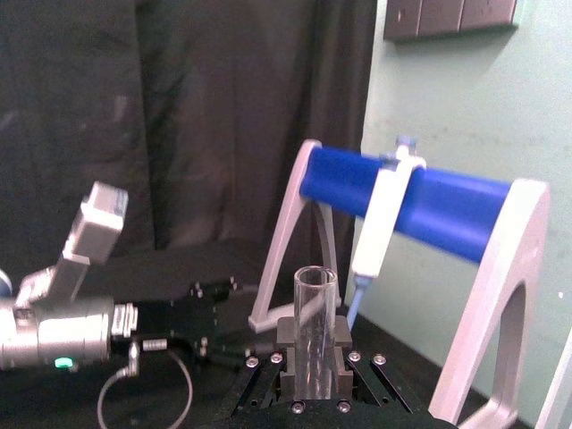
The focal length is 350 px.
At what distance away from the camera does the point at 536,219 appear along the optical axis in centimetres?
26.5

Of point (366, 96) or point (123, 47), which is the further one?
point (366, 96)

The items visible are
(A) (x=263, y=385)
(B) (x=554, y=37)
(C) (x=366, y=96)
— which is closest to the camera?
(A) (x=263, y=385)

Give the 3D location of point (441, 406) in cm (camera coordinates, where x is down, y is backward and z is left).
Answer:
(15.8, -28.9, -13.0)

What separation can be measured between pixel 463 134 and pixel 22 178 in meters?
0.814

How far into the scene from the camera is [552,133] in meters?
0.581

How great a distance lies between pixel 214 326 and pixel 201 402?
0.360 feet

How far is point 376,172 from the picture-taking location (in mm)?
376

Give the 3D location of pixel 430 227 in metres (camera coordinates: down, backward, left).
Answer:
(0.011, -0.324, -0.134)

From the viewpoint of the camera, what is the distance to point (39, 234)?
0.627 metres

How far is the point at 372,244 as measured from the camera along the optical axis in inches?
13.45

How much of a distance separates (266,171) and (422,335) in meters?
0.542

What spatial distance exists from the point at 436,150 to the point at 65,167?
727mm

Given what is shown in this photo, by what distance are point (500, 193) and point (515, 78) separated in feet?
1.526

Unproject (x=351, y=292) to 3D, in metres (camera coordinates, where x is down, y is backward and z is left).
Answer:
(0.225, -1.024, -0.193)

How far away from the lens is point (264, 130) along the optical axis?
2.656 feet

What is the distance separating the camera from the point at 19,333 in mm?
276

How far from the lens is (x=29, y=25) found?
1.732ft

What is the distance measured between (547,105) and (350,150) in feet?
1.287

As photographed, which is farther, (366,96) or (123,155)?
(366,96)

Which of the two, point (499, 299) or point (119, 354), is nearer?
point (499, 299)

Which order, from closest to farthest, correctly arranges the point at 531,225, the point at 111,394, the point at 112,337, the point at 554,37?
the point at 531,225
the point at 112,337
the point at 111,394
the point at 554,37

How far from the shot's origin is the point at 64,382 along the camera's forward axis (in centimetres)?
40.1
